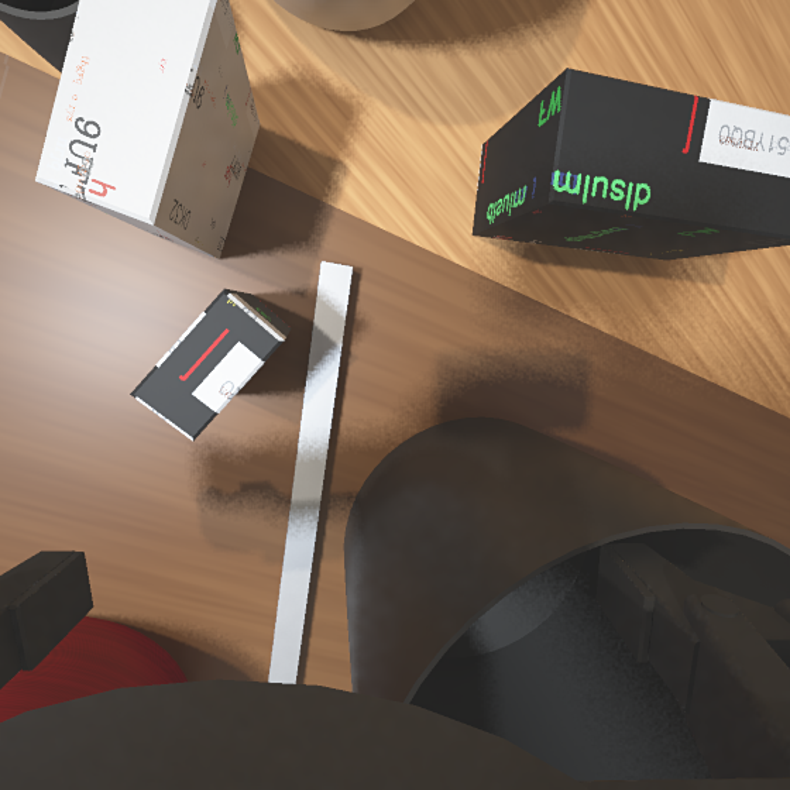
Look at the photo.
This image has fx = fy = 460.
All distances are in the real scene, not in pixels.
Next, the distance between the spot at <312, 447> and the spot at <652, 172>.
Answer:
approximately 127 mm
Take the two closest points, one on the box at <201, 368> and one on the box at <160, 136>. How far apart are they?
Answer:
approximately 15 mm
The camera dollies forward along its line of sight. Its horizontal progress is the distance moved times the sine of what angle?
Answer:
approximately 16°
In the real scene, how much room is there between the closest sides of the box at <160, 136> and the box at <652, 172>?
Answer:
approximately 74 mm
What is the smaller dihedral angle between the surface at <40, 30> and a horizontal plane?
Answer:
approximately 90°
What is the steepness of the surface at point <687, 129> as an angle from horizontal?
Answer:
approximately 0°
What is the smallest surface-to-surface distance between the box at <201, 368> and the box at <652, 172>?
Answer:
approximately 72 mm
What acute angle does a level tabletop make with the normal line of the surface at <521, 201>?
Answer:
approximately 0°
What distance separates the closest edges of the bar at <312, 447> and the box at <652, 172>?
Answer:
approximately 46 mm
